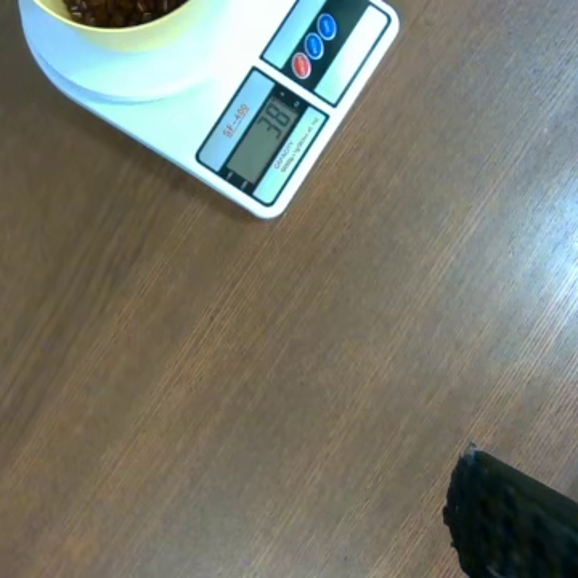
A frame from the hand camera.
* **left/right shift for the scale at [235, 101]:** right: 0.012 m
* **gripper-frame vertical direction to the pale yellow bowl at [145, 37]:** up
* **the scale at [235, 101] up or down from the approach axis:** up
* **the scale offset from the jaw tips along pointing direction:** 0.262 m
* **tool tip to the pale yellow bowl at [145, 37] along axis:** 0.238 m
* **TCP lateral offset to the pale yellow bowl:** left: 0.038 m
